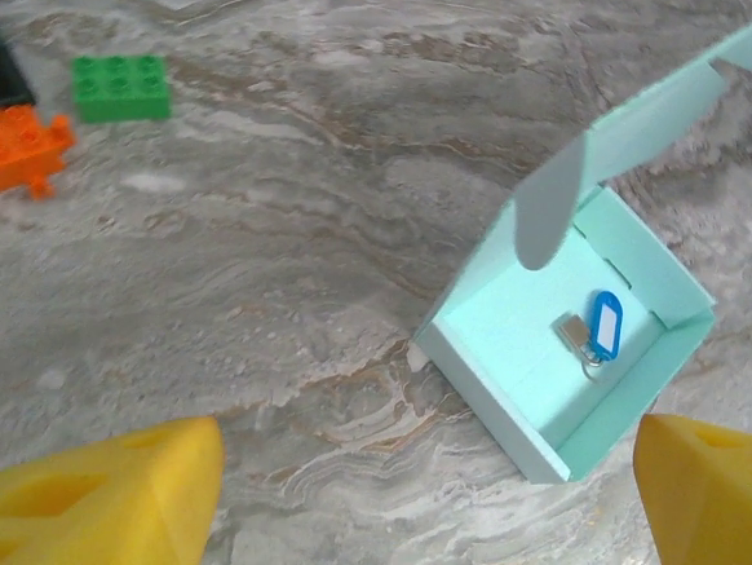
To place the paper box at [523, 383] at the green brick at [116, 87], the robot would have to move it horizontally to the left in the image.
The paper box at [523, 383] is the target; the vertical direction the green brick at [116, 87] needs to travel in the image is down.
